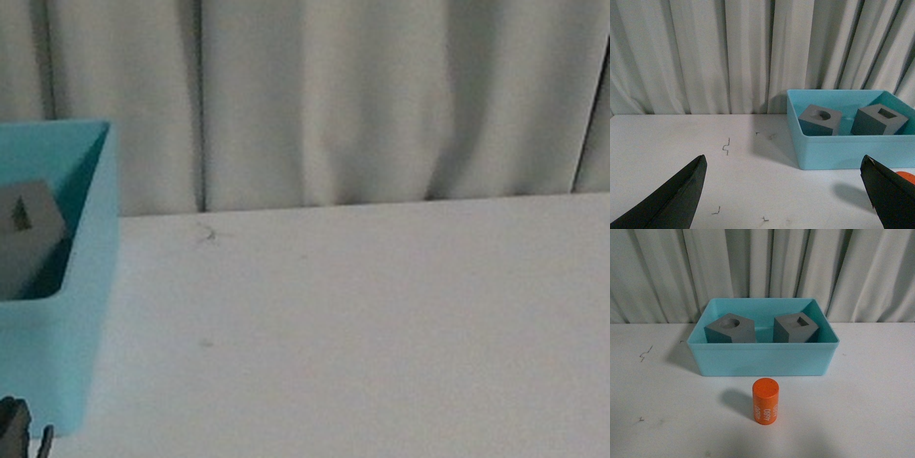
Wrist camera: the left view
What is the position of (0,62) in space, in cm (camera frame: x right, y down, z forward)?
(-22.6, -12.4, 57.0)

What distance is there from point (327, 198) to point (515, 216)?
16.0 cm

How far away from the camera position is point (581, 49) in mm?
615

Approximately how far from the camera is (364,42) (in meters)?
0.61

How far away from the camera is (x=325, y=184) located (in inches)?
26.77

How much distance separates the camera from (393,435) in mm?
457

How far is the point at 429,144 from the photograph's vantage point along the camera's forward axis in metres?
0.68

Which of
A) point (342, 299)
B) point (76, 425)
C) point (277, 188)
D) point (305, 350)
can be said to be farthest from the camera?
point (277, 188)

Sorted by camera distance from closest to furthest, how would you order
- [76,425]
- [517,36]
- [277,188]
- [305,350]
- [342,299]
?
[76,425] < [305,350] < [342,299] < [517,36] < [277,188]

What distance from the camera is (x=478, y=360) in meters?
0.52

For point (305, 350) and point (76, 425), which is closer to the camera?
point (76, 425)

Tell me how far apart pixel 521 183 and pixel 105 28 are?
37.5 cm

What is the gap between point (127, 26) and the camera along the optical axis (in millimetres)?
567

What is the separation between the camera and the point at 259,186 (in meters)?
0.67

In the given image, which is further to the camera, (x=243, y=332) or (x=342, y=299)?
(x=342, y=299)

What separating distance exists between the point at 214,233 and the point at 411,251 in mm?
159

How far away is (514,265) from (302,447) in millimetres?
246

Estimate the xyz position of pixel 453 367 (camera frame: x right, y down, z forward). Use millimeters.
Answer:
(94, 89, 508)

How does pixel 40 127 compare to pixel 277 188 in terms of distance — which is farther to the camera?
pixel 277 188

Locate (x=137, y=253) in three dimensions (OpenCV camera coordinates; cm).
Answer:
(-13.3, 2.0, 61.7)

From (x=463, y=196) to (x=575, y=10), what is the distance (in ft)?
0.59

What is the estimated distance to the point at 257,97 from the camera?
608 millimetres

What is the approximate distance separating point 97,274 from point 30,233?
0.05 metres
